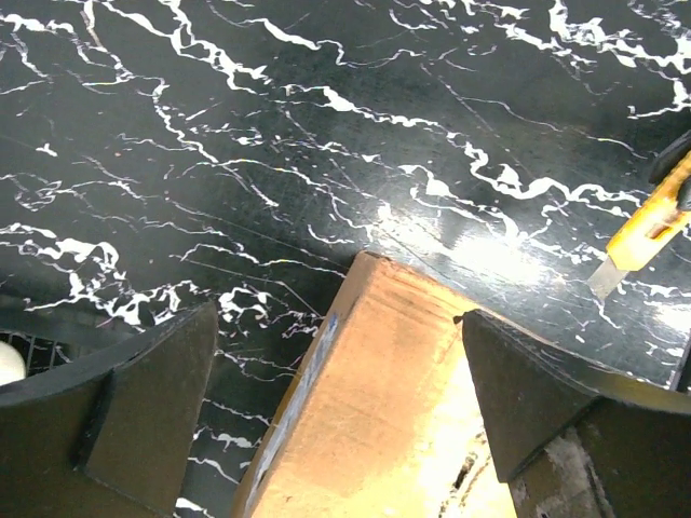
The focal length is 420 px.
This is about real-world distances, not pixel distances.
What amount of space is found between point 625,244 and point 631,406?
148 mm

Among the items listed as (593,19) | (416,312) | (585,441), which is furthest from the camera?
(593,19)

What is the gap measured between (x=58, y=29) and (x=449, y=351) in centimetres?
39.7

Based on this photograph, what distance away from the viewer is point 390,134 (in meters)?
0.35

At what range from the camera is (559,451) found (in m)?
0.09

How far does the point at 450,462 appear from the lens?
182mm

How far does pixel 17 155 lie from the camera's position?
347 millimetres

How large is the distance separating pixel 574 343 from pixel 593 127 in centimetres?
18.6

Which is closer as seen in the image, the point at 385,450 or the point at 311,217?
the point at 385,450

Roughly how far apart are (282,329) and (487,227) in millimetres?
195

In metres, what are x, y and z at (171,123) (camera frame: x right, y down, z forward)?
(-0.146, -0.116, 0.347)

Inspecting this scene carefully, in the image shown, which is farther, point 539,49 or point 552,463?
point 539,49

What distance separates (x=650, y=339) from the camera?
36.5 centimetres

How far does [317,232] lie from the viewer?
354 mm

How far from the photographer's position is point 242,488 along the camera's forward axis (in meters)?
0.34

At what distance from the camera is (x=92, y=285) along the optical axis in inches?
13.91

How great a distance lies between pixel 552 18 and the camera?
0.35 metres

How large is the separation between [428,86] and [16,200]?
0.36 meters

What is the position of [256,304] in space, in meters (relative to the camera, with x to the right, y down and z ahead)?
(-0.077, 0.035, 0.357)

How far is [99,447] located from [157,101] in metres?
0.34

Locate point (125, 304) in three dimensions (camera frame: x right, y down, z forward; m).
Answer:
(-0.188, 0.035, 0.355)

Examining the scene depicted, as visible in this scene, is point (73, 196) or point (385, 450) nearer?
point (385, 450)

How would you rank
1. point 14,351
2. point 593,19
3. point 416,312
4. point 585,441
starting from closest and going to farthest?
point 585,441, point 416,312, point 14,351, point 593,19
